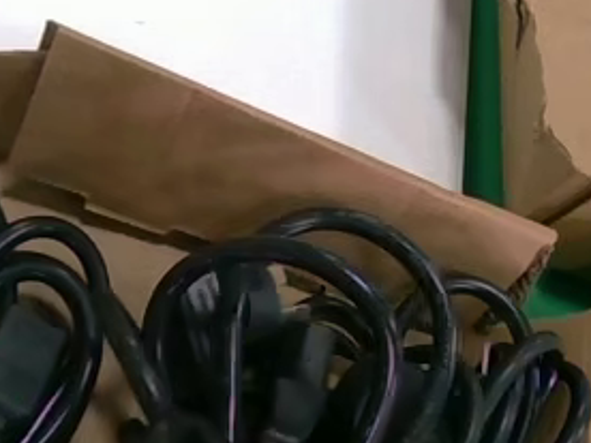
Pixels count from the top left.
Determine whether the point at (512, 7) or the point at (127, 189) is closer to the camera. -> The point at (127, 189).
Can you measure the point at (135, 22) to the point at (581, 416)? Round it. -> Approximately 21 cm.
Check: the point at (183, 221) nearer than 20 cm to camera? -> No.
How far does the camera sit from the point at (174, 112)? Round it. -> Approximately 24 cm.
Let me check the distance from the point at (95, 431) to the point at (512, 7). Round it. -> Approximately 22 cm.
